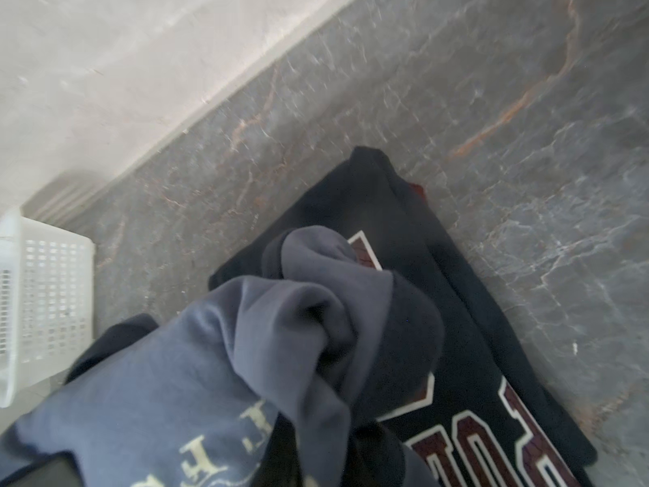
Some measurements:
Query: The surface at (20, 280) is it farther from camera than the surface at (518, 324)?
Result: Yes
Query: The surface at (357, 21) is it farther from camera than the surface at (486, 341)?
Result: Yes
Query: The surface at (497, 218) is it farther from camera than the surface at (462, 429)?
Result: Yes
